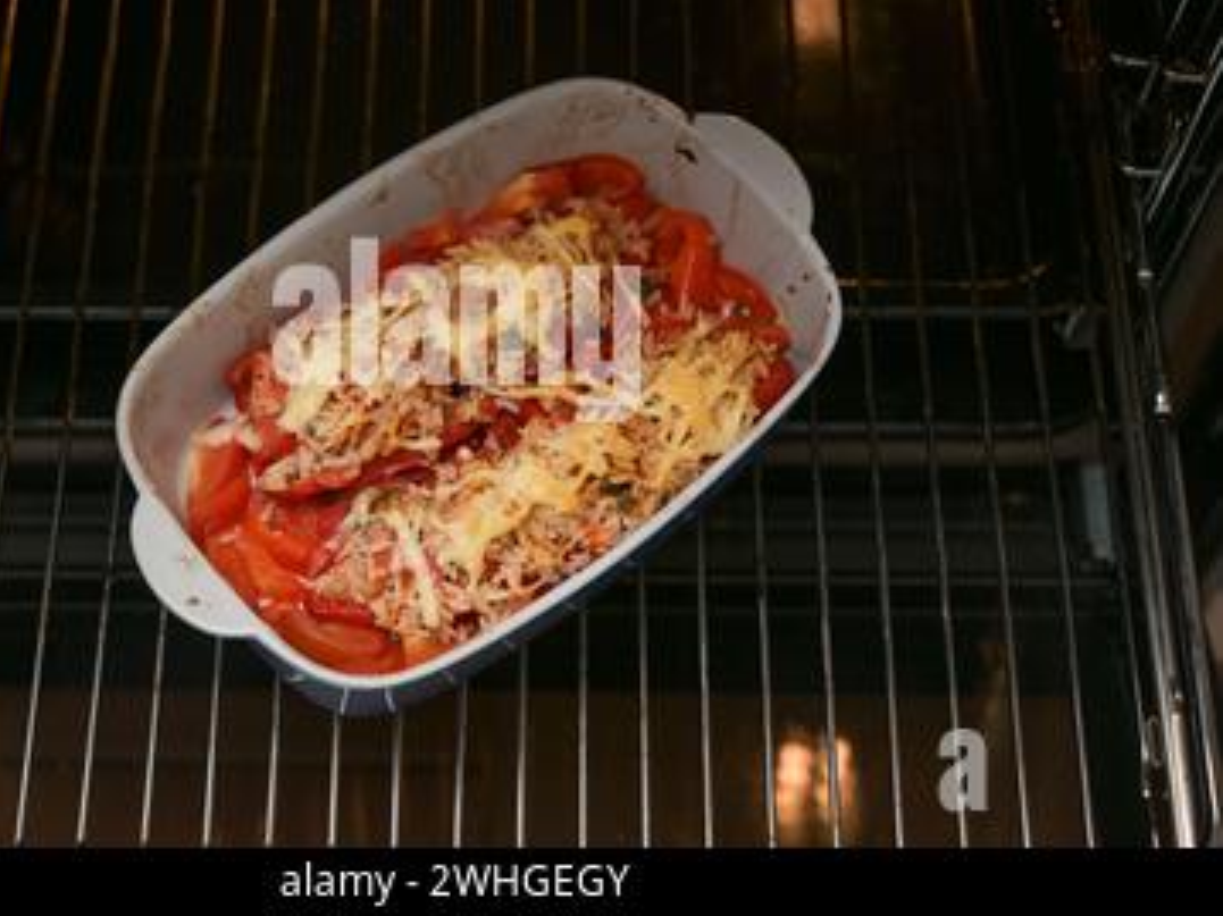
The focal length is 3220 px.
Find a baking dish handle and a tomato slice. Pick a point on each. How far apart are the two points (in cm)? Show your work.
Baking dish handle: at (185, 573), depth ≈ 100.1 cm
Tomato slice: at (338, 641), depth ≈ 101.5 cm
Gap in the image plane ≈ 5.2 cm
Depth gap = 101.5 - 100.1 = 1.4 cm
Total distance = sqrt(gap in the image plane^2 + depth gap^2) = sqrt(5.2^2 + 1.4^2) = 5.4 cm
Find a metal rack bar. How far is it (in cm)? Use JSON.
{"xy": [475, 103], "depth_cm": 117.3}
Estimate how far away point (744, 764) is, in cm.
105.6
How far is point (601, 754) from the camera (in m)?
1.061
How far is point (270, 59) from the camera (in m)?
1.194
